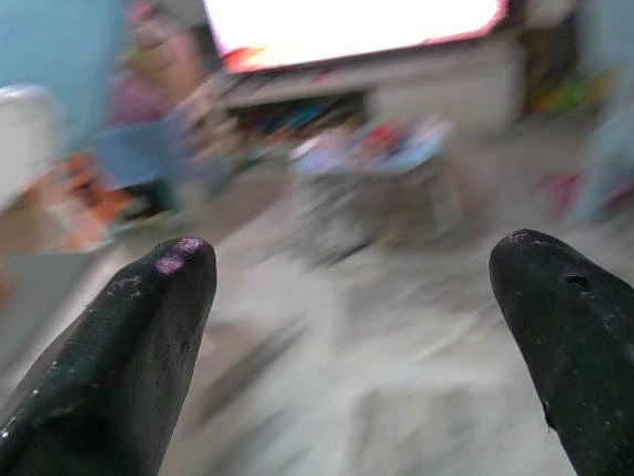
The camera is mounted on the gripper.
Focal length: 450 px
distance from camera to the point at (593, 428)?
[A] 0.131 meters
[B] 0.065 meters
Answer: B
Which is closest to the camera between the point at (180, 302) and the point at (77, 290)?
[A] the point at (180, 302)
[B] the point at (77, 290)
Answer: A
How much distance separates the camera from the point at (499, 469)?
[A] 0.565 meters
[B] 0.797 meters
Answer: B
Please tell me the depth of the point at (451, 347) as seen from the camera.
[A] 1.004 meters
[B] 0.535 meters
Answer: A
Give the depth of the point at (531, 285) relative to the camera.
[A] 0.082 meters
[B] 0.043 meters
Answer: A
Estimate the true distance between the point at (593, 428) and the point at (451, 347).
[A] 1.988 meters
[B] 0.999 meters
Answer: B
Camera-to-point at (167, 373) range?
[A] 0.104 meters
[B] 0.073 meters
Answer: B
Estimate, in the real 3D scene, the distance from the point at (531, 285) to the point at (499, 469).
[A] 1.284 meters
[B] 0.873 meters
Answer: B
